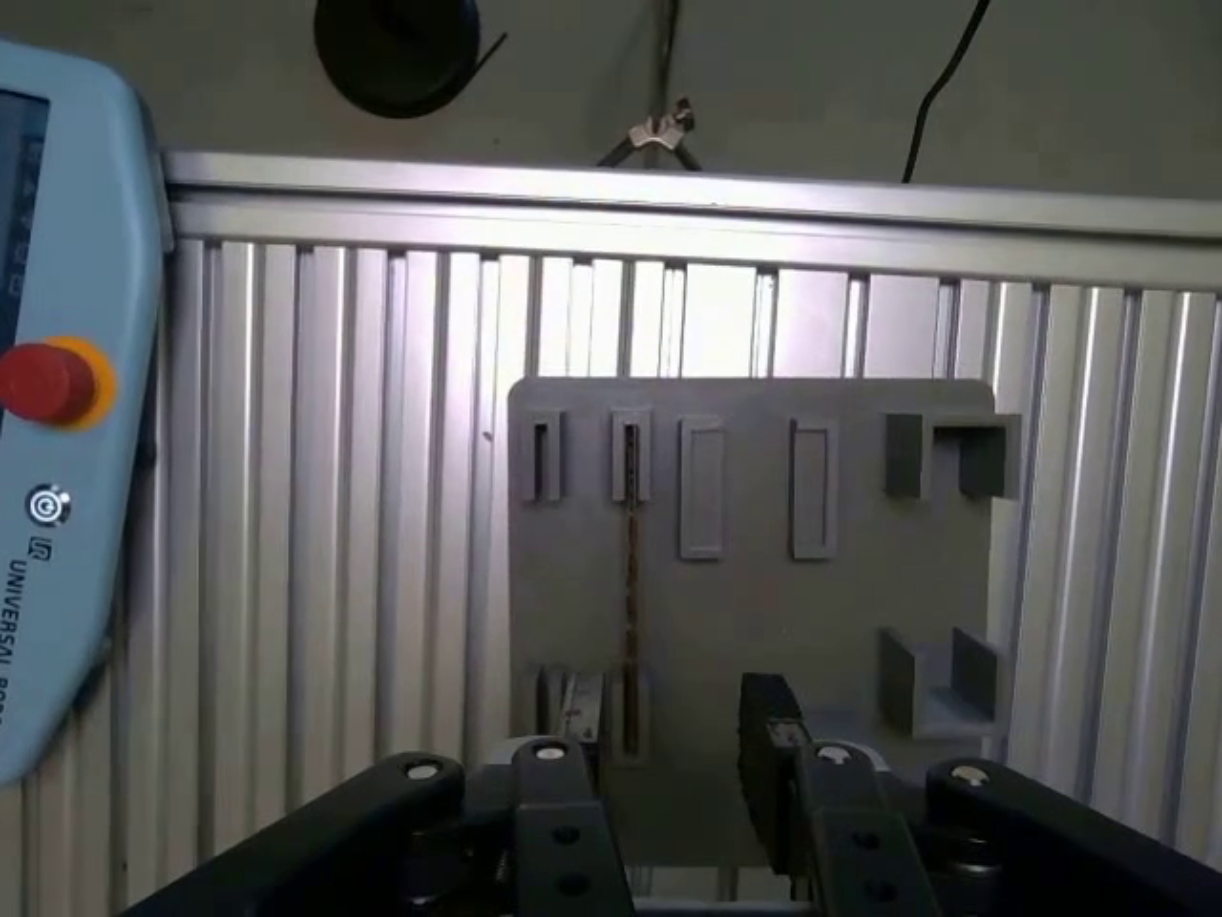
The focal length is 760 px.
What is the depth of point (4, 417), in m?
0.292
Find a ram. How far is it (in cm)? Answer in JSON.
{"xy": [629, 572], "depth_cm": 32.1}
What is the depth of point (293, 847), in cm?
8.6
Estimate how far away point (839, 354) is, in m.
0.323
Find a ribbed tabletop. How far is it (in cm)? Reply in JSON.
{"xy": [342, 480], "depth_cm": 32.8}
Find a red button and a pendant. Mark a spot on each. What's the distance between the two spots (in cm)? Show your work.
Red button: at (50, 379), depth ≈ 27.4 cm
Pendant: at (86, 230), depth ≈ 28.7 cm
Offset in the image plane ≈ 5.9 cm
Depth offset = 28.7 − 27.4 = 1.3 cm
Total distance = √(offset in the image plane² + depth offset²) = √(5.9² + 1.3²) = 6.0 cm
